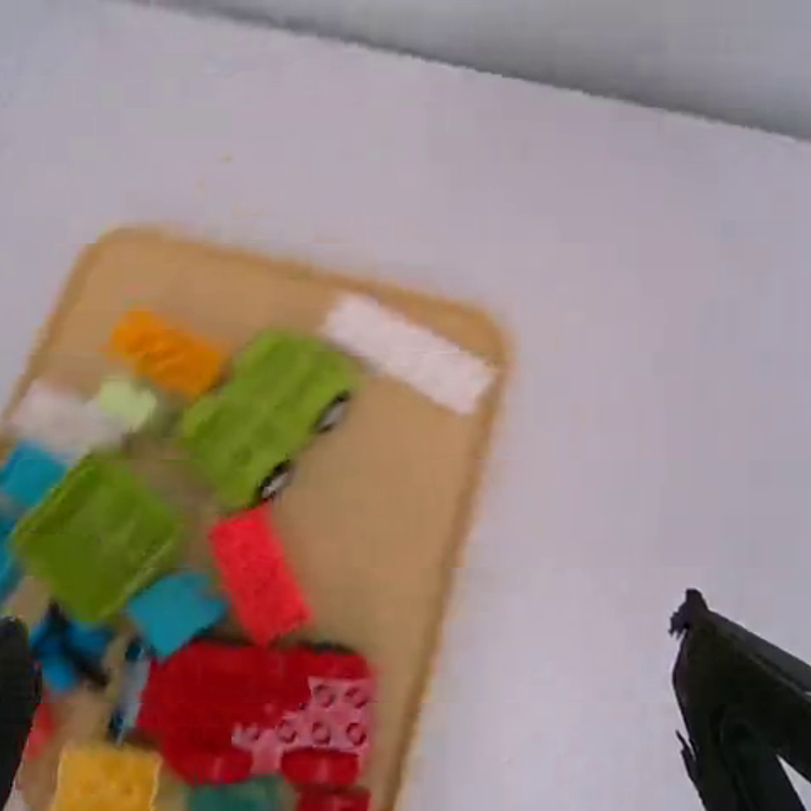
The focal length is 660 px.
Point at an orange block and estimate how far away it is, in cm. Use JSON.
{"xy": [166, 353], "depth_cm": 36.4}
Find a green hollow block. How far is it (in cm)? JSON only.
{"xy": [100, 538], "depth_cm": 32.7}
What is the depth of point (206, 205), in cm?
42.1
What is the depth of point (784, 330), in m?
0.366
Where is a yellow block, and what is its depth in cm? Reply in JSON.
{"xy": [107, 781], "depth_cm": 30.1}
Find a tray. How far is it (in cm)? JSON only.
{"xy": [391, 492], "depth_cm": 35.3}
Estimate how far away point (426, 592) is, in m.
0.336
